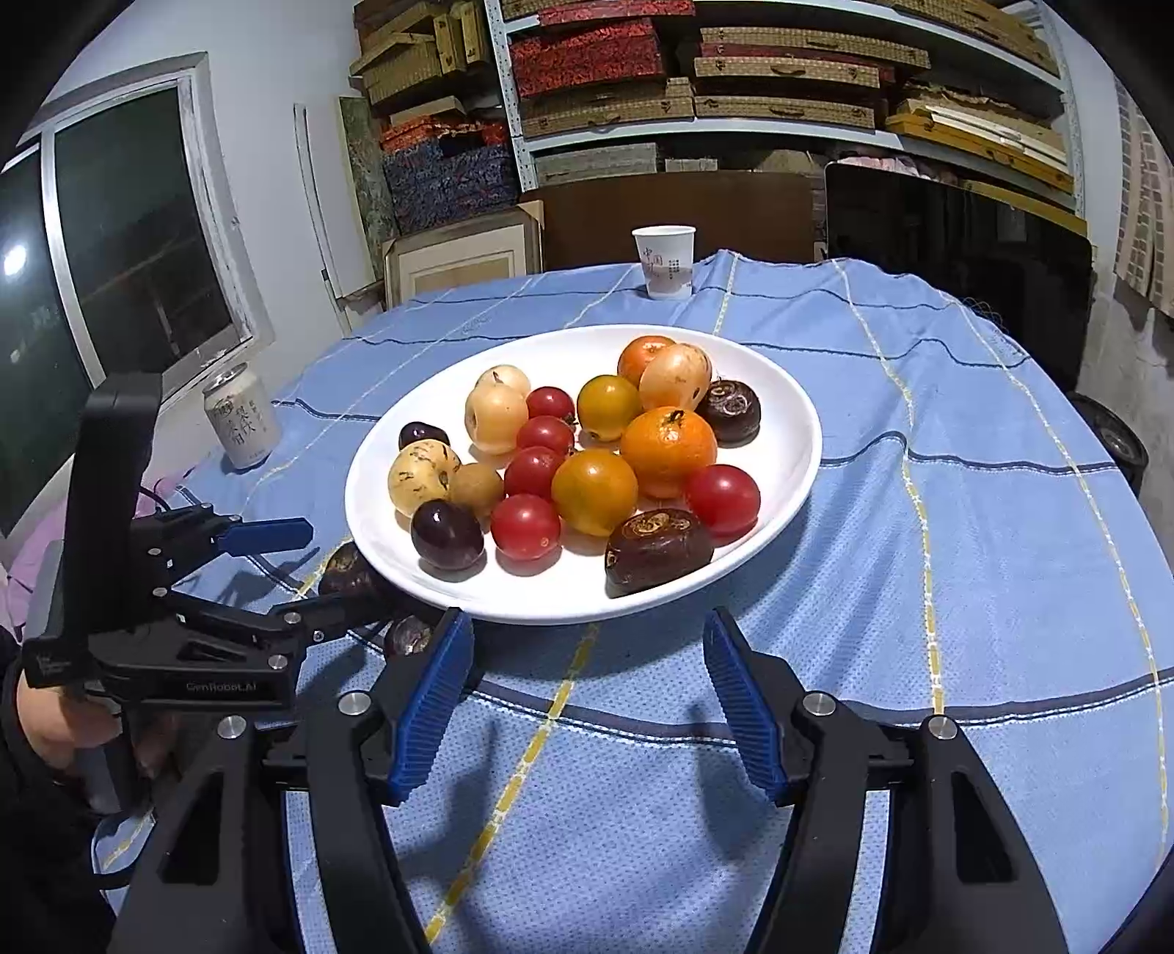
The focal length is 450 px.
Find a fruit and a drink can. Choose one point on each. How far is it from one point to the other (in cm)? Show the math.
Fruit: pixel (593, 488), depth: about 18.9 cm
Drink can: pixel (238, 409), depth: about 31.2 cm
Difference in the image plane: about 32.8 cm
Depth difference = 31.2 - 18.9 = 12.3 cm
Total distance = sqrt(difference in the image plane^2 + depth difference^2) = sqrt(32.8^2 + 12.3^2) = 35.0 cm
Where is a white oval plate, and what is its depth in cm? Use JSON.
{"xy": [564, 588], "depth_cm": 18.6}
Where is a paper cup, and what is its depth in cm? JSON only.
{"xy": [666, 246], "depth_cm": 44.3}
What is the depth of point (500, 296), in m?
0.612
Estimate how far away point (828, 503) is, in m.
0.208
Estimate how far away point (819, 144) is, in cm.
89.5
